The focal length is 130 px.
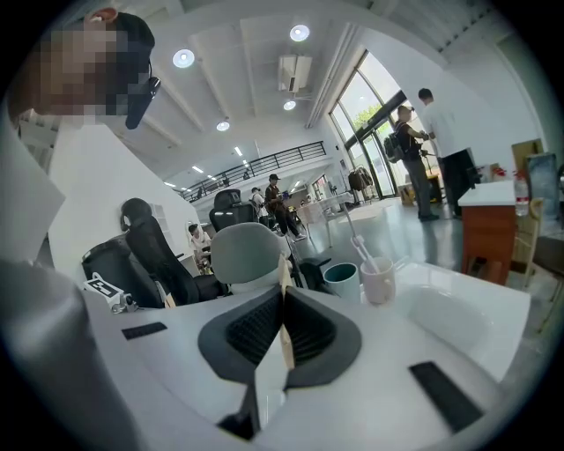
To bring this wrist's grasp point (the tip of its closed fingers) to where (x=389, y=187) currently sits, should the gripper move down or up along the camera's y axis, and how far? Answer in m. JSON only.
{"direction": "up", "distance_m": 1.263}

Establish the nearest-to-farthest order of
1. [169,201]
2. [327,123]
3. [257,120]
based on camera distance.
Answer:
1. [169,201]
2. [327,123]
3. [257,120]

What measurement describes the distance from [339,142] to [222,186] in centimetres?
587.7

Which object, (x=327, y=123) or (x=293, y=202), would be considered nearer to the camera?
(x=327, y=123)

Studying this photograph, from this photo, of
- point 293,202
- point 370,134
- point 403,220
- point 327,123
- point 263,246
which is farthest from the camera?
point 293,202

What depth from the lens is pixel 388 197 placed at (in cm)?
392.2

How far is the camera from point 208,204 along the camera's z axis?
19.550 ft

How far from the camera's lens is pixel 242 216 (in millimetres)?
1336

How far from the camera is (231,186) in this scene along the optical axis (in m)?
5.882

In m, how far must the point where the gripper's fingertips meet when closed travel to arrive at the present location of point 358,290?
0.248

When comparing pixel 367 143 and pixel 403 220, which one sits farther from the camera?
pixel 367 143

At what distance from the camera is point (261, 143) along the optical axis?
5.995 meters

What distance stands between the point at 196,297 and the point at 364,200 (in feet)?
19.781

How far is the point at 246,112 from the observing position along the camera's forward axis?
512.8 cm

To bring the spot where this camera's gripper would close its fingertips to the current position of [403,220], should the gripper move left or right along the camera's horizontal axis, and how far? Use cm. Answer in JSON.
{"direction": "right", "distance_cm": 202.8}

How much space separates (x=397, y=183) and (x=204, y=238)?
5550mm

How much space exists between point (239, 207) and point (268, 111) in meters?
6.685

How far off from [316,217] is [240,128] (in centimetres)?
645.2

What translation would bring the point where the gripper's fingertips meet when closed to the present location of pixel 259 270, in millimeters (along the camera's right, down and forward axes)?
(-110, 174, 503)

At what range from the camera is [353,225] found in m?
2.751

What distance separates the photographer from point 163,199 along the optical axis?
2.494 meters

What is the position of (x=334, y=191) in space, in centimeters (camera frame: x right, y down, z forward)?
(222.3, -140.6, 558.0)

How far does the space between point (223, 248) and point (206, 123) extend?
7468 millimetres

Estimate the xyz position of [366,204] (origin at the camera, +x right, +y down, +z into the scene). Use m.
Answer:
(3.063, -0.695, 4.487)

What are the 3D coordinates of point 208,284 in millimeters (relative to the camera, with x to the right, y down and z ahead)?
(-515, 420, 790)

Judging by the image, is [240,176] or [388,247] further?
[240,176]

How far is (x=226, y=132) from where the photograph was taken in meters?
5.549
